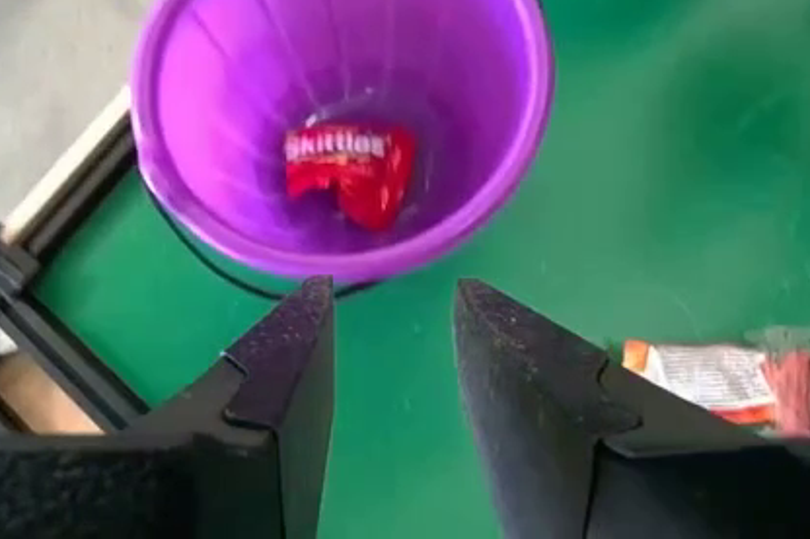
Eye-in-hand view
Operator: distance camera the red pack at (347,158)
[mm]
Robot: The red pack at (347,158) sits about 349mm away.
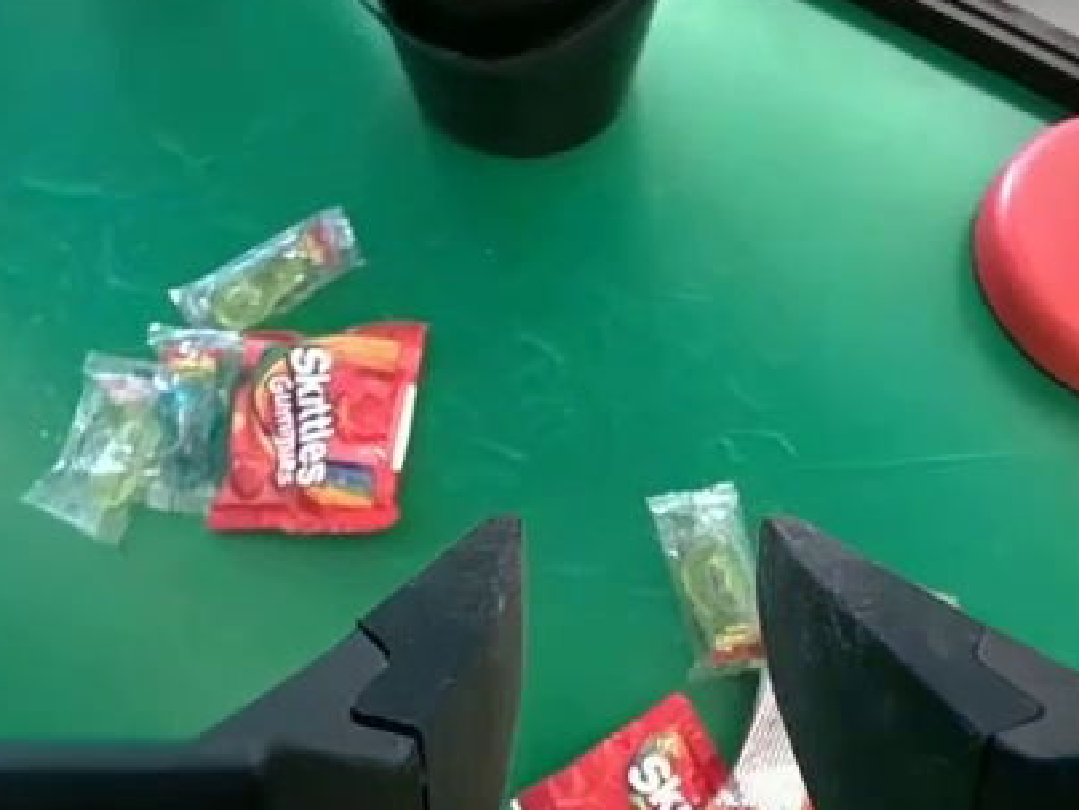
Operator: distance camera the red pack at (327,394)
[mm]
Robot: The red pack at (327,394) sits about 352mm away.
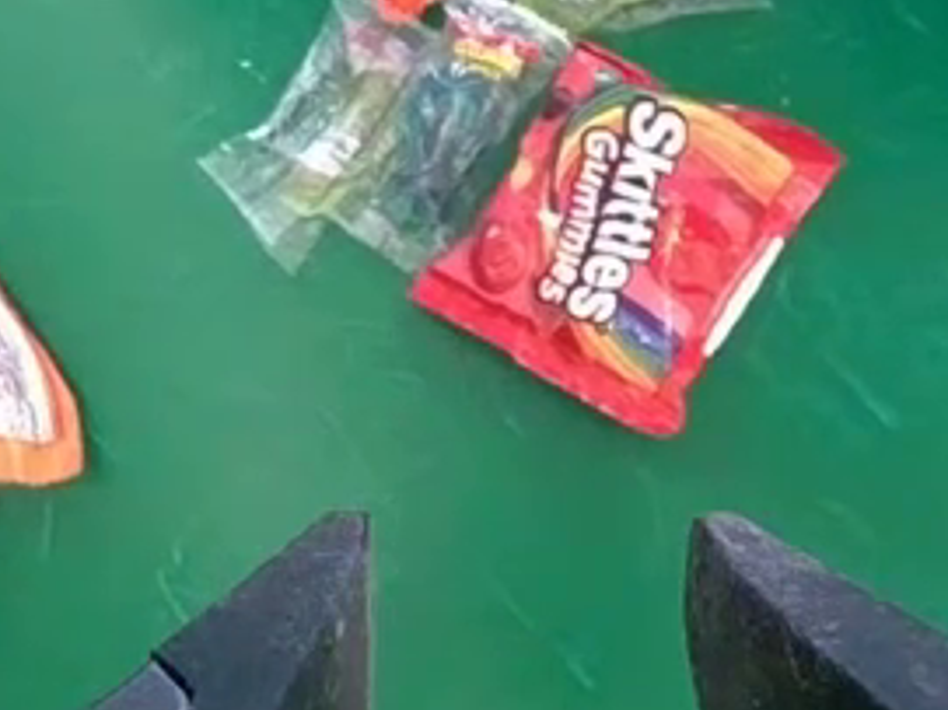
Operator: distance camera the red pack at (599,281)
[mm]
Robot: The red pack at (599,281) sits about 285mm away.
